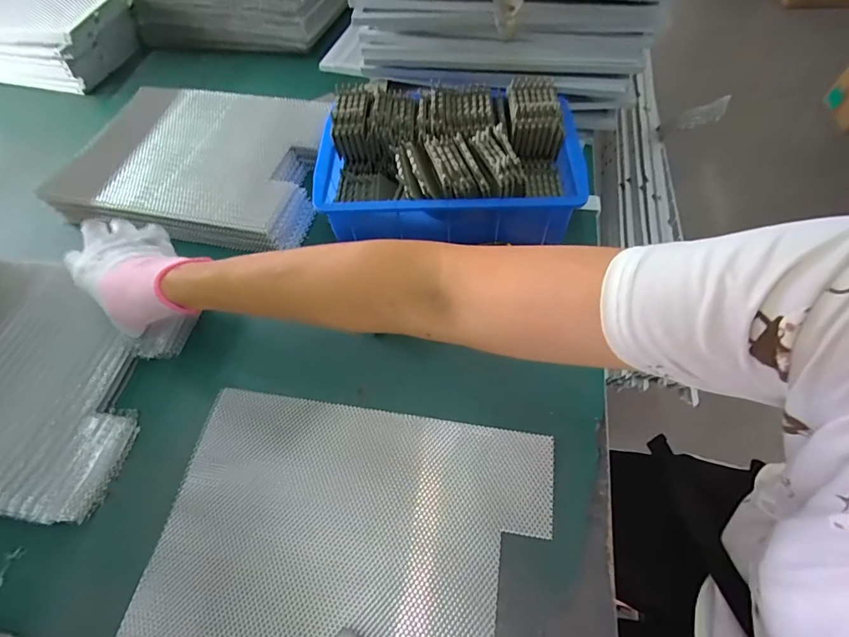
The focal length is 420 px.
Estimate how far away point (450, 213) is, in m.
0.475
